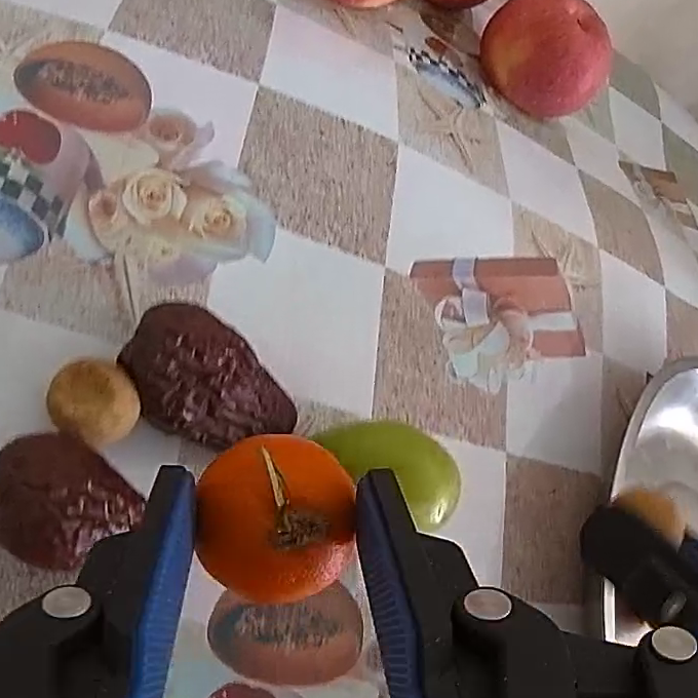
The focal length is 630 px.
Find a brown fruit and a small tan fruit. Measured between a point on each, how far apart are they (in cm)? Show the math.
Brown fruit: at (203, 384), depth ≈ 16.8 cm
Small tan fruit: at (89, 393), depth ≈ 16.1 cm
Gap across the image ≈ 3.0 cm
Depth gap = 16.8 - 16.1 = 0.7 cm
Distance = √(gap across the image² + depth gap²) = √(3.0² + 0.7²) = 3.1 cm
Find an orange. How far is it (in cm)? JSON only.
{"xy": [277, 542], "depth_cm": 11.7}
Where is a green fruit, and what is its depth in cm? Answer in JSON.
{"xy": [380, 444], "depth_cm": 18.2}
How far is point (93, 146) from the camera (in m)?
0.213
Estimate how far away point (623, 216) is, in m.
0.338
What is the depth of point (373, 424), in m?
0.188
